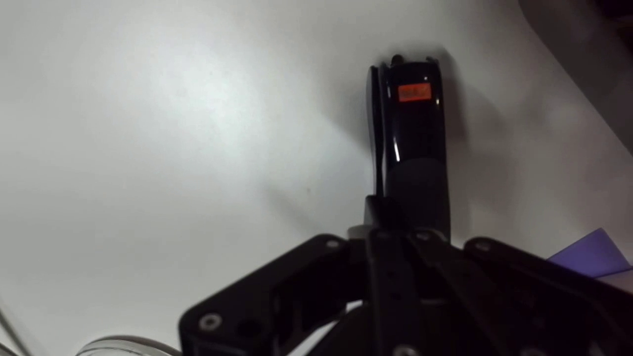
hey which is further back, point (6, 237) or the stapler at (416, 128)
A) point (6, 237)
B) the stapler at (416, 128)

A)

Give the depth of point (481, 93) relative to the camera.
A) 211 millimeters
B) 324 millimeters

A)

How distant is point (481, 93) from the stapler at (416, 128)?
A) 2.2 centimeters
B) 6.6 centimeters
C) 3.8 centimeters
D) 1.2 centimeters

B)

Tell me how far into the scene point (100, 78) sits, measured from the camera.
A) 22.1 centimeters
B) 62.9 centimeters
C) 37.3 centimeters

A)

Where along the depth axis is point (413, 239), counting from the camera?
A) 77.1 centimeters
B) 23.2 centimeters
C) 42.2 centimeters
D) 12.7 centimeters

D)

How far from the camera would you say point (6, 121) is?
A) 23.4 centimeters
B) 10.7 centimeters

A)

